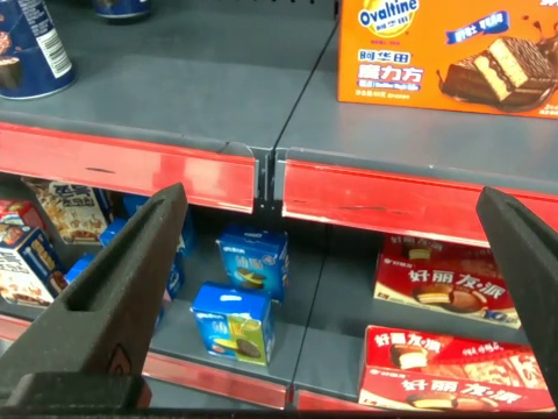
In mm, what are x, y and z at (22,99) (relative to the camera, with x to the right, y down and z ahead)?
(-220, -95, 342)

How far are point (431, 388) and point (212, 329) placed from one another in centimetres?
31.0

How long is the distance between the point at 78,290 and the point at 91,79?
0.345 metres

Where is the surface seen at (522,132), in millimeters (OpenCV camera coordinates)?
(195, -62, 288)

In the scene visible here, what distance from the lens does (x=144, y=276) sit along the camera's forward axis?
9.4cm

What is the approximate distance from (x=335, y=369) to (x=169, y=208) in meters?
0.563

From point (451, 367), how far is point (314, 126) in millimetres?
361

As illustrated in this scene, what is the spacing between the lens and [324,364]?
0.603 m

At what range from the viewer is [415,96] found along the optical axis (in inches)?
12.10

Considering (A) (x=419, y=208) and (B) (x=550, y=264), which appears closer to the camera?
(B) (x=550, y=264)

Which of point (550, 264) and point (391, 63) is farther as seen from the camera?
point (391, 63)

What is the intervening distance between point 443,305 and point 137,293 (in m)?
0.662

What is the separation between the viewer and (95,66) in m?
0.391

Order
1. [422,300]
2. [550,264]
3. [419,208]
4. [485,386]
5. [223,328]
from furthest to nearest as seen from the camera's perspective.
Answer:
[422,300] → [223,328] → [485,386] → [419,208] → [550,264]

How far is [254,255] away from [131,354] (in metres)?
0.541

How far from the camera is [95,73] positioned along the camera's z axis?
37.7 centimetres

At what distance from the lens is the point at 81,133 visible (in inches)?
12.30

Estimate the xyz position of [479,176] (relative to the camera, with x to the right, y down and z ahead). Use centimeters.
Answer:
(13.9, -2.3, 25.2)

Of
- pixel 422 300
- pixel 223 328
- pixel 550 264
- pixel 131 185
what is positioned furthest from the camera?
pixel 422 300

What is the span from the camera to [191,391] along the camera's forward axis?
64.4cm

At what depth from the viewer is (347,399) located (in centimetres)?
56.5

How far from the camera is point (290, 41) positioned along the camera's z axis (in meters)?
0.431

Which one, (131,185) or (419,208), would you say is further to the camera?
(131,185)
